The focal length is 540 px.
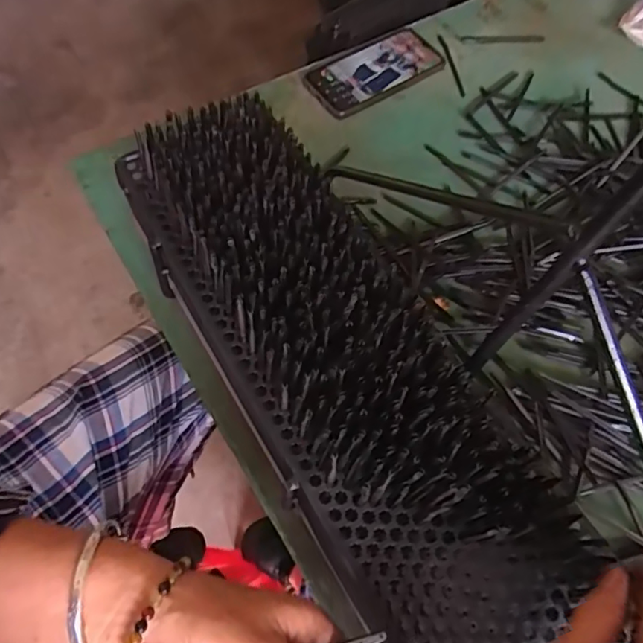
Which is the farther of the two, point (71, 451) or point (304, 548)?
point (71, 451)

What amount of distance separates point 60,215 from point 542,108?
111.0 centimetres

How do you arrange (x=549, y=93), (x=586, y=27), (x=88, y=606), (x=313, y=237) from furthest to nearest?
(x=586, y=27)
(x=549, y=93)
(x=313, y=237)
(x=88, y=606)

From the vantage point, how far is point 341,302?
35.5cm

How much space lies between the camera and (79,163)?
550 mm

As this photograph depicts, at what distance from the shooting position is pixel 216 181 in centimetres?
39.7

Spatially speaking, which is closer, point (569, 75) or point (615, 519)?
point (615, 519)

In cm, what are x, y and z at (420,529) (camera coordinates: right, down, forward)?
(6.1, 12.8, 33.2)

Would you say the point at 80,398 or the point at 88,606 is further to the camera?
the point at 80,398

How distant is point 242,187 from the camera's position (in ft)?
1.293

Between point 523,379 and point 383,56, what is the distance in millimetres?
422

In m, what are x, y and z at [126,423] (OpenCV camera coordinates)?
(-0.188, 0.098, 0.520)

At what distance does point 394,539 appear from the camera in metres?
0.330

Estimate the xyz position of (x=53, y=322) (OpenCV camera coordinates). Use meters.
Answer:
(-0.574, 0.002, 1.156)

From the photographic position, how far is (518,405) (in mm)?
450

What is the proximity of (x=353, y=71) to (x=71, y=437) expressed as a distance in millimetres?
498

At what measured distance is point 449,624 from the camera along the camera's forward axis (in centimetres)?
31.7

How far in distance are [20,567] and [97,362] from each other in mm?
308

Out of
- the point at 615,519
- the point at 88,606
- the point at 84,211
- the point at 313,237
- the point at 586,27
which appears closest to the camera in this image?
the point at 88,606

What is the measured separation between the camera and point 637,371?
0.478 m

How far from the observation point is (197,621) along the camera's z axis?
0.246 metres

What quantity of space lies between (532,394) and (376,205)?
0.238 meters

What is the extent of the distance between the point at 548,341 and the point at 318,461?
0.859 feet
